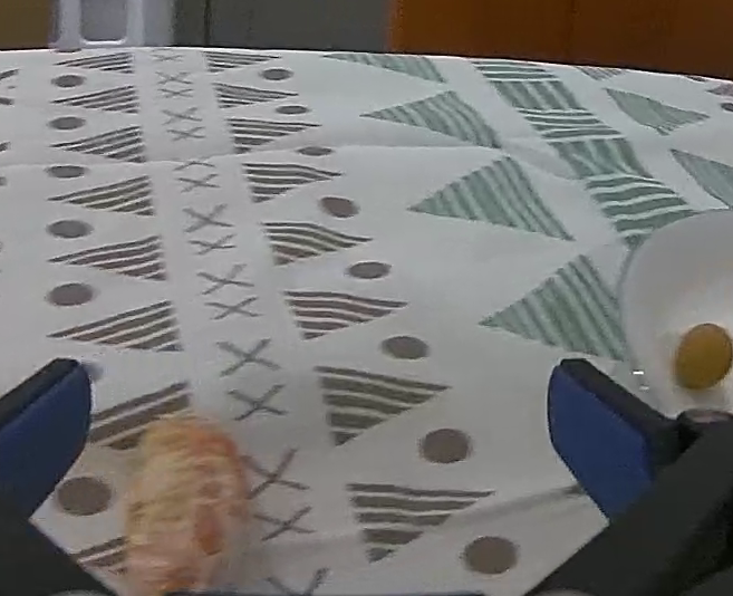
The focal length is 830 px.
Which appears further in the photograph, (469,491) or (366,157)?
(366,157)

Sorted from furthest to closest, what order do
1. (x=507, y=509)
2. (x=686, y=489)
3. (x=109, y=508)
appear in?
(x=507, y=509), (x=109, y=508), (x=686, y=489)

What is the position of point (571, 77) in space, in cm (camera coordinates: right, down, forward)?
(14.4, -15.0, 55.2)

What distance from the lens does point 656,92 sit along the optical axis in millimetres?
557

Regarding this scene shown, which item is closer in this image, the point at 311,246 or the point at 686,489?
the point at 686,489

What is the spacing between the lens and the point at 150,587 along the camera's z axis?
225 millimetres

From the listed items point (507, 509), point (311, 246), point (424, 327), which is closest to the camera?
point (507, 509)

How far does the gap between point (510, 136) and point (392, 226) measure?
11.6 centimetres

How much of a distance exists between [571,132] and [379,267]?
0.611 feet

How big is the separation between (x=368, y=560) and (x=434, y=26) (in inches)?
21.21

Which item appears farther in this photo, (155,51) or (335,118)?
(155,51)

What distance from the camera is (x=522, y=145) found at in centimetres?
45.5

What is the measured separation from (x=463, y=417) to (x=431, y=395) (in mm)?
15

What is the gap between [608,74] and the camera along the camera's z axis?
0.568m

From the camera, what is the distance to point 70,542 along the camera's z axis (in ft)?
0.784

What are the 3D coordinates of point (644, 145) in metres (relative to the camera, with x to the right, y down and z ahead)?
(0.170, -0.089, 0.479)

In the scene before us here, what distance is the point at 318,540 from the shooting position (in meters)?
0.255

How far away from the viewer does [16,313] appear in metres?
0.300

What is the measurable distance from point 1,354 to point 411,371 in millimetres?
152

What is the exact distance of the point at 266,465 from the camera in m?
0.274

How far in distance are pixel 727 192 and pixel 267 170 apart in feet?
0.886

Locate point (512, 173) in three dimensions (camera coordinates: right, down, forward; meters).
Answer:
(0.078, -0.065, 0.433)

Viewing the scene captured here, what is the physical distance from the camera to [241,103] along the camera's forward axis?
45.4cm
